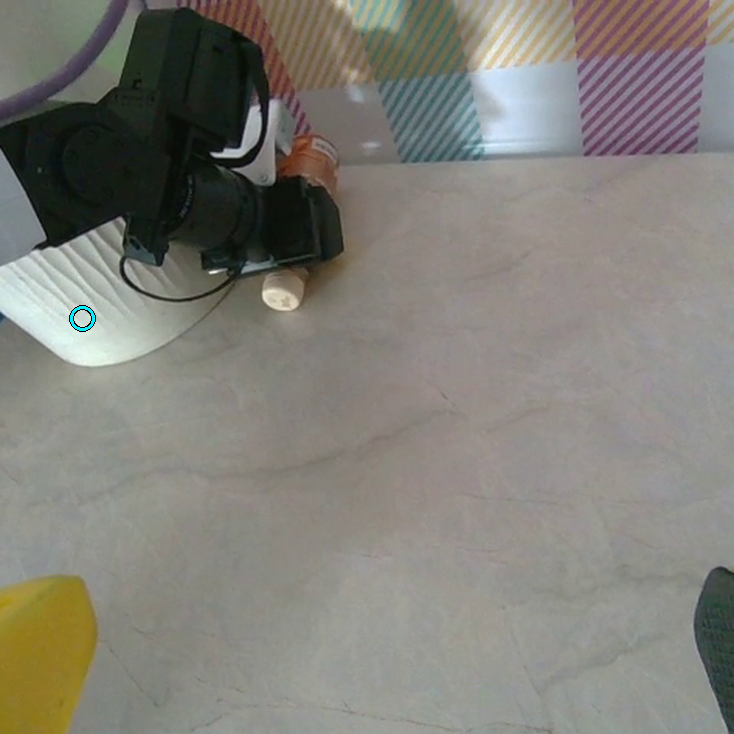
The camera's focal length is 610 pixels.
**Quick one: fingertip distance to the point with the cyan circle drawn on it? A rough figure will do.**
18 inches

